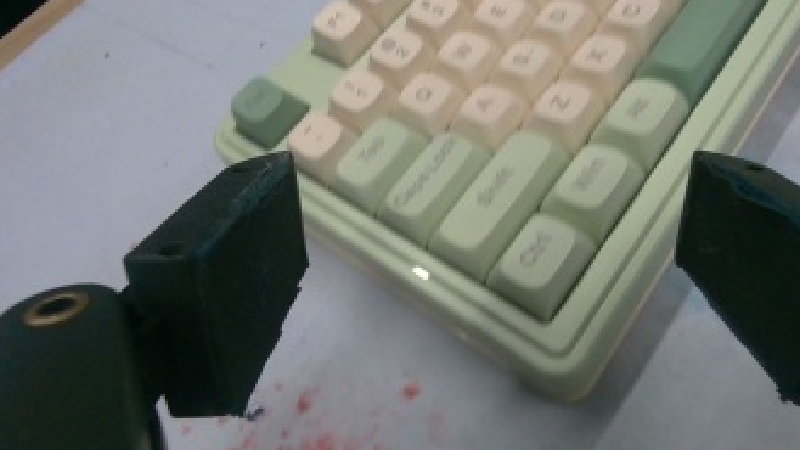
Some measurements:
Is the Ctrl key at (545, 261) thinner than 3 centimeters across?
Yes
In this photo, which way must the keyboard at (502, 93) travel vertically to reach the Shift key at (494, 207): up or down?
Down
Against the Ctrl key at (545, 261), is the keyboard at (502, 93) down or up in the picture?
Up
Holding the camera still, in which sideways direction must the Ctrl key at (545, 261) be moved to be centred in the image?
Left
